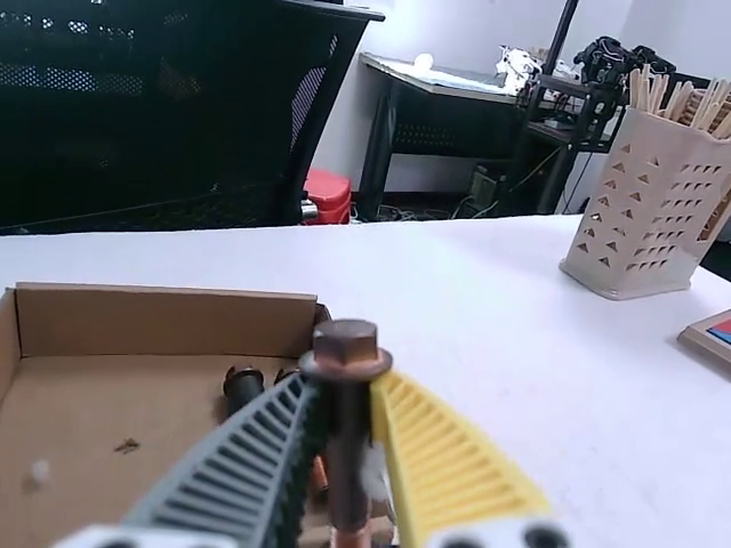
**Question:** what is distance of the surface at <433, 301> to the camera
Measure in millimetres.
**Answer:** about 412 millimetres

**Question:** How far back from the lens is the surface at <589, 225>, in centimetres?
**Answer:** about 48.5 centimetres

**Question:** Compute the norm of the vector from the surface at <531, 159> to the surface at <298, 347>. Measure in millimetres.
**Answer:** about 1996 millimetres

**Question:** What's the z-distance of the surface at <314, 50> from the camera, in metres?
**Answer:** about 0.636 metres

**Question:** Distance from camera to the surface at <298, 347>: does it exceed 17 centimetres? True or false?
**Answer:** true

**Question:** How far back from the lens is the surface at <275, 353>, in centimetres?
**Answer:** about 30.4 centimetres

